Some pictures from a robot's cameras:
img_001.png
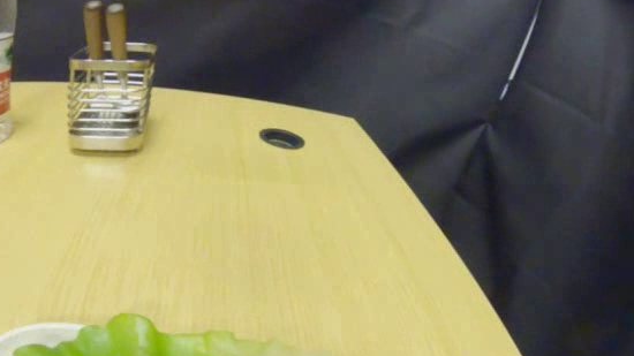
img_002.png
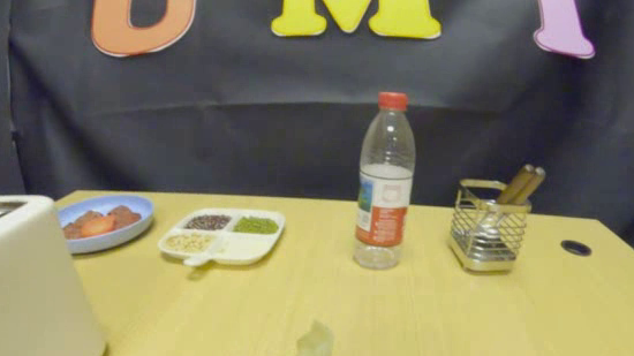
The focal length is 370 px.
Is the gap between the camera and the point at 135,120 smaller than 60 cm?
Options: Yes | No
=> No
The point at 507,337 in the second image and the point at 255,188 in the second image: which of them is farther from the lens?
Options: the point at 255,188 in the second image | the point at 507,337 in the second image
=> the point at 255,188 in the second image
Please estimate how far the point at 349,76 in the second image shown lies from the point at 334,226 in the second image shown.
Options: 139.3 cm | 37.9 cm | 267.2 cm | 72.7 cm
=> 37.9 cm
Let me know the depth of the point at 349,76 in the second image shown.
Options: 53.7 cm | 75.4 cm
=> 75.4 cm
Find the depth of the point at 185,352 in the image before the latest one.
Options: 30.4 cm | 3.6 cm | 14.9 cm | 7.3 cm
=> 14.9 cm
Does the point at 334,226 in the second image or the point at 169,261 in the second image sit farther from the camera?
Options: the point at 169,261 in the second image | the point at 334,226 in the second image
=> the point at 334,226 in the second image
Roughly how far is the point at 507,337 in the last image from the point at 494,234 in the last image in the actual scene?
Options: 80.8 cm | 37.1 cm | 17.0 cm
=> 17.0 cm
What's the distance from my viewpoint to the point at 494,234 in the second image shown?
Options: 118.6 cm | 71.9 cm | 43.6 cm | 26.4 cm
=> 43.6 cm
